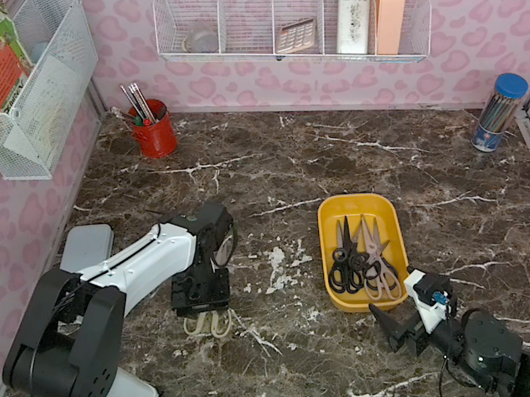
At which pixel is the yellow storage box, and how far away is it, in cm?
(364, 253), 93.6 cm
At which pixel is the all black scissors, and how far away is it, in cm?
(349, 262), 91.6 cm
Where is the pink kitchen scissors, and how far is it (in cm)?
(380, 272), 90.7 cm
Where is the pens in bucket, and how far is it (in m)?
(144, 115), 1.102 m
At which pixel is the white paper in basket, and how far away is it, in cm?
(47, 94), 87.1 cm
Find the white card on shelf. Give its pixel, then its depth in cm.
(353, 3), 93.2 cm
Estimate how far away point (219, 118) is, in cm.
122.4
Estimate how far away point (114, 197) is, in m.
1.061
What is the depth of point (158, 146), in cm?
117.7
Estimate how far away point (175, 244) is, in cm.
60.5
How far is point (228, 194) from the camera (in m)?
1.061
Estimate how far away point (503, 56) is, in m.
1.150
